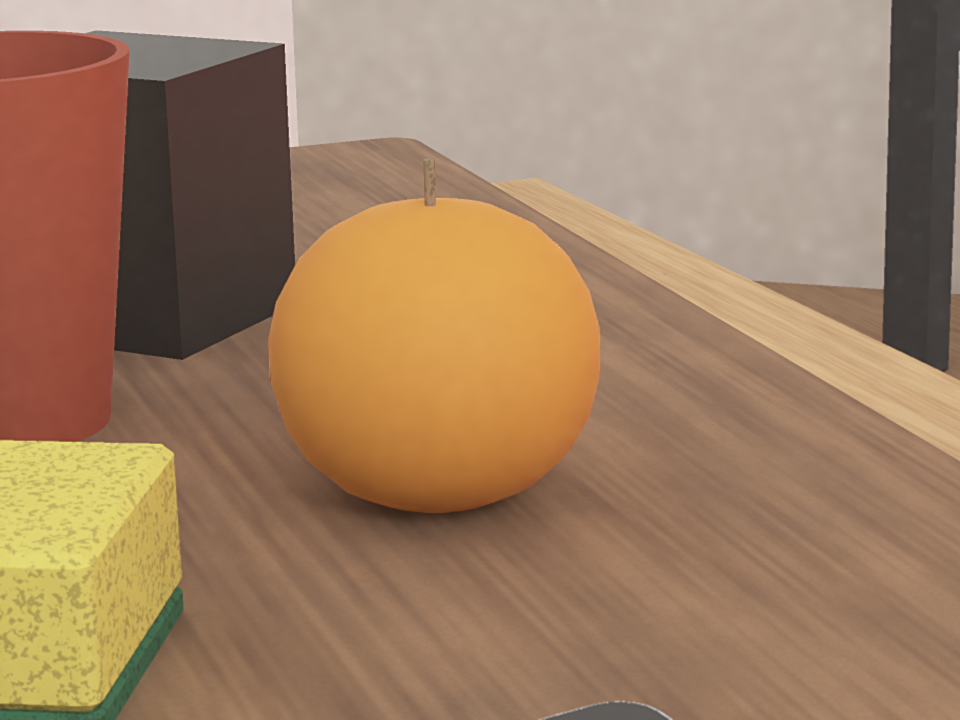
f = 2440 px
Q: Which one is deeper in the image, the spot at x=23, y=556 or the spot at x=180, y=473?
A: the spot at x=180, y=473
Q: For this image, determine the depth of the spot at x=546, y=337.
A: 516 mm
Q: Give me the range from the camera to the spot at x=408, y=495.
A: 524 mm
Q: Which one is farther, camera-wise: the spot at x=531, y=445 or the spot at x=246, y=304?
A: the spot at x=246, y=304
